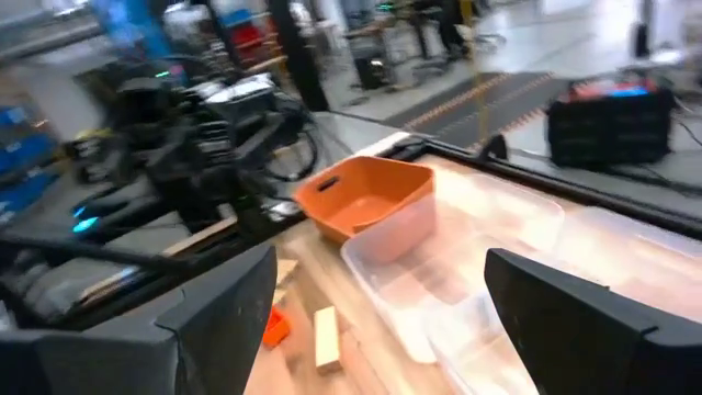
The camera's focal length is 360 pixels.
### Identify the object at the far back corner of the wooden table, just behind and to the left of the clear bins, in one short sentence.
It is an orange plastic bin with a handle slot in its side.

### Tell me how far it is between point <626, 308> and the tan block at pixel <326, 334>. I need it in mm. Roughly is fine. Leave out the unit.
353

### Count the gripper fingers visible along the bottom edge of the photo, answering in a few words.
Two gripper fingers.

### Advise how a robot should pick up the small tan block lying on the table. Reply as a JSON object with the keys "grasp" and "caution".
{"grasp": "Close the fingers on its two long sides, near the middle", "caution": "Avoid bumping the clear plastic bin and the small orange object nearby"}

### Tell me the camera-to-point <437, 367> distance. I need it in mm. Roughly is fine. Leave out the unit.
326

